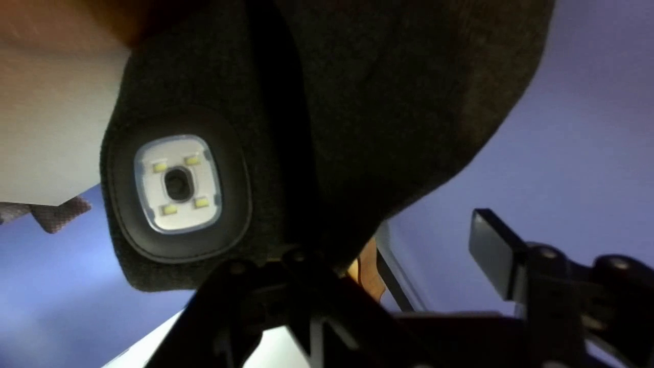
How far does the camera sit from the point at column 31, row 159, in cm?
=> 26.9 centimeters.
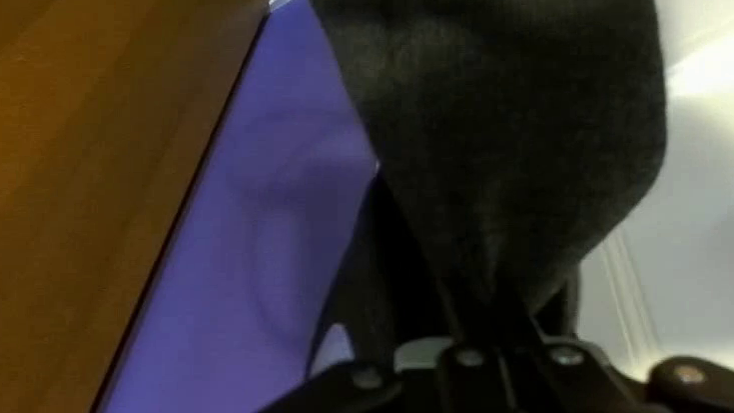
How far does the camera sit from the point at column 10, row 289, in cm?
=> 64.4 centimeters.
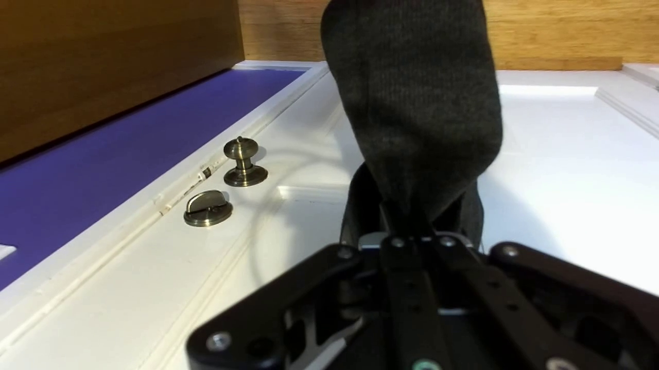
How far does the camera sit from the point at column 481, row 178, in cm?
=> 58.9 centimeters.
